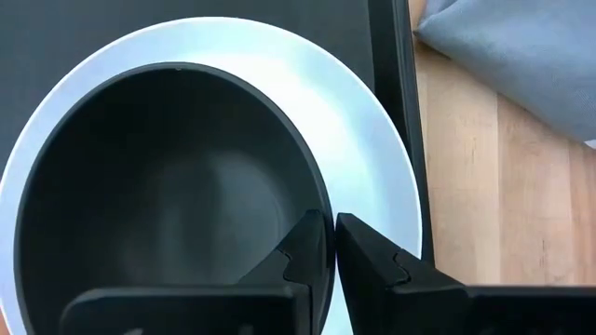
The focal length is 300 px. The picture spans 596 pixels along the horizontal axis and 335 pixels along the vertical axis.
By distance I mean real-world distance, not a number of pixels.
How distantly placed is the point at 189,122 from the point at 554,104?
22.8cm

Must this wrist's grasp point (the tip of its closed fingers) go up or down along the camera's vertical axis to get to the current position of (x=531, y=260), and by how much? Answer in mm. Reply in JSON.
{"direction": "down", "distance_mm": 45}

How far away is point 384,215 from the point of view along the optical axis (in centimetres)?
19.5

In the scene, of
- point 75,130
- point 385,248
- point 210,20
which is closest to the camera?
point 385,248

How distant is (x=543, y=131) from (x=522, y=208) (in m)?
0.062

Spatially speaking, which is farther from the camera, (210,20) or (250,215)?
(210,20)

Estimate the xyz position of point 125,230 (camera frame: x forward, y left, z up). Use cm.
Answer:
(14.7, 8.6, -2.9)

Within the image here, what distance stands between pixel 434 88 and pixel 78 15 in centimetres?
29.0

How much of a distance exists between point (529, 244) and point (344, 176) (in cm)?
14.4

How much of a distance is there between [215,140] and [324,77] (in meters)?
0.098

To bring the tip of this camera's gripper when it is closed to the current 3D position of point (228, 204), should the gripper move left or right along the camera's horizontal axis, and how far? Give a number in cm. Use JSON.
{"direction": "left", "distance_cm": 4.5}

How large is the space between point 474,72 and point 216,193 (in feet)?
0.644

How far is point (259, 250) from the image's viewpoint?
14.2cm

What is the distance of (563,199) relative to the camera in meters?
0.218

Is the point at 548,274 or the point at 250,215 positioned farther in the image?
the point at 548,274

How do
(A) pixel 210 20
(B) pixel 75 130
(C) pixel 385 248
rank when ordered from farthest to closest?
(A) pixel 210 20 → (B) pixel 75 130 → (C) pixel 385 248

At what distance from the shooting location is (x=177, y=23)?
0.670 feet

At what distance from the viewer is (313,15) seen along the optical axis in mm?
239

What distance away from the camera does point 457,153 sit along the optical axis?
225mm

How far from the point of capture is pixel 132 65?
0.209m

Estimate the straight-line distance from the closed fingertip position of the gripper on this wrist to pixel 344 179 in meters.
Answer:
0.100

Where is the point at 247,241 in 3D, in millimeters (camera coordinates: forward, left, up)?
(144, 25, -34)

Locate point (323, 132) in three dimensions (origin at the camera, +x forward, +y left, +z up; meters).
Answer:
(0.213, -0.016, 0.027)

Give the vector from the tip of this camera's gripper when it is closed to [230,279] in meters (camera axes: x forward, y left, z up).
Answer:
(0.033, 0.043, -0.033)

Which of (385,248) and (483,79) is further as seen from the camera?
(483,79)

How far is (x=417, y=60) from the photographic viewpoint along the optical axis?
0.233m

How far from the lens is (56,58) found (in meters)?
0.237
